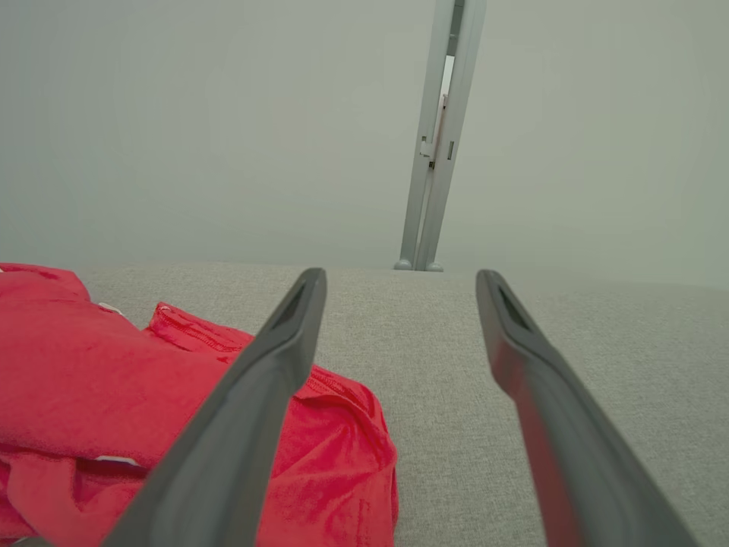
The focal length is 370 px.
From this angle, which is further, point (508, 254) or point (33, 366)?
point (508, 254)

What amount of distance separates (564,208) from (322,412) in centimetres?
73.1

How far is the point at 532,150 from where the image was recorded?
712 mm

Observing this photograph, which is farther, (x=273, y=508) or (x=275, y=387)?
(x=273, y=508)

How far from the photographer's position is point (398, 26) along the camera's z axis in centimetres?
60.7

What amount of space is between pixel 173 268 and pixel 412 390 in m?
0.325

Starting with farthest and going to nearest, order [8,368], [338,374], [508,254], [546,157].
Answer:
1. [508,254]
2. [546,157]
3. [338,374]
4. [8,368]

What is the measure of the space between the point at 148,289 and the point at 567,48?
0.763 m

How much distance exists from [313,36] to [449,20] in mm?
233

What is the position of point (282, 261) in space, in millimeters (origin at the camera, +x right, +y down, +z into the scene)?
(-171, -26, 799)

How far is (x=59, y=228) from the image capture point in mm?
736

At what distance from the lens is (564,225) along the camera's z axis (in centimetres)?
79.3

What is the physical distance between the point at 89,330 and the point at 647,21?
926mm

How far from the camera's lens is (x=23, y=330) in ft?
0.747

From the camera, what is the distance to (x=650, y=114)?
2.254 feet

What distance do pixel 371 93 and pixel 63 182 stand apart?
1.933 ft

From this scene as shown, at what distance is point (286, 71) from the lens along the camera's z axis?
63.2 cm

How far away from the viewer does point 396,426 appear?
10.49 inches

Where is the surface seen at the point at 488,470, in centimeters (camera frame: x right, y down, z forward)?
(8.2, 13.0, 24.1)

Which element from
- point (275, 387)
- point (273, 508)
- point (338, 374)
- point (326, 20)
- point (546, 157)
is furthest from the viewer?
point (546, 157)

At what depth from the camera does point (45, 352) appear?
22.3cm

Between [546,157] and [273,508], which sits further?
[546,157]

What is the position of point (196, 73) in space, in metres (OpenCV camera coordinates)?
(-0.283, -0.338, 0.626)
